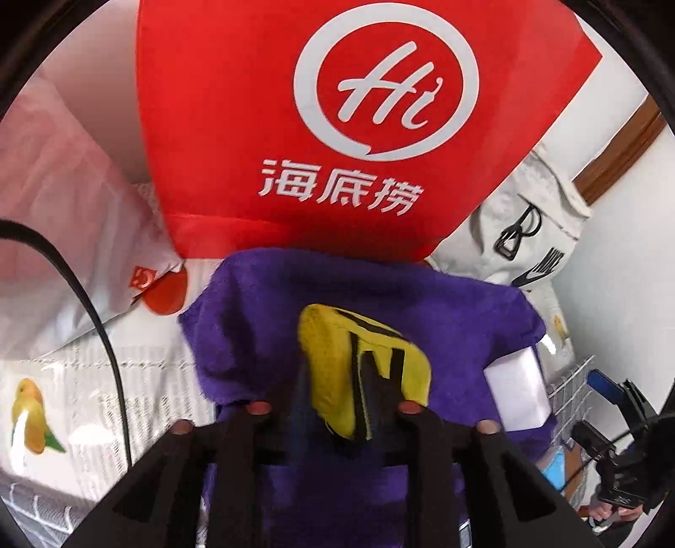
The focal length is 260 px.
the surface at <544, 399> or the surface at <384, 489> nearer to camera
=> Going with the surface at <384, 489>.
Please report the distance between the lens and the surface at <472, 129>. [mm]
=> It's 103 mm away.
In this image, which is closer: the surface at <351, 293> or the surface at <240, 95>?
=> I'd say the surface at <240, 95>.
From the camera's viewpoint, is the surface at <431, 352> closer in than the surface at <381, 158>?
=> no
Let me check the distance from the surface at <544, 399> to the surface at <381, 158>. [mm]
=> I'd say 263 mm.
